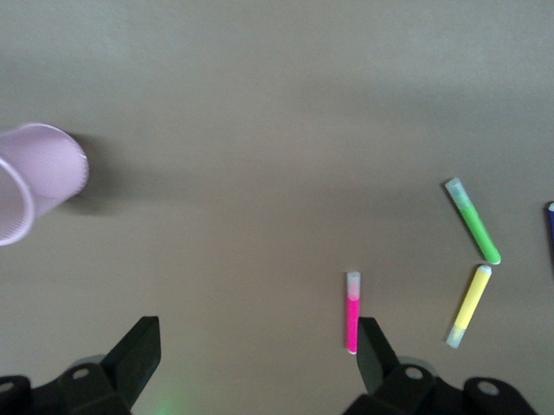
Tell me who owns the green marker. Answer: The photo can't show who owns the green marker.
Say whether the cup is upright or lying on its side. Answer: lying on its side
From where this photo was taken, how far away is the pink marker at [351, 312]? Answer: Roughly 447 millimeters from the viewpoint.
In this picture, how far from the camera is the yellow marker at [467, 305]? Answer: Approximately 438 millimeters.
Check whether the distance from the camera to the point at [460, 38] is below 200 millimeters. (Y/N) Answer: N
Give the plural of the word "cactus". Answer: cacti or cactuses
What's the distance from my viewpoint to the point at [412, 319]? Answer: Around 462 millimeters.
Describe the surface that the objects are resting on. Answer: a plain, smooth greyish surface
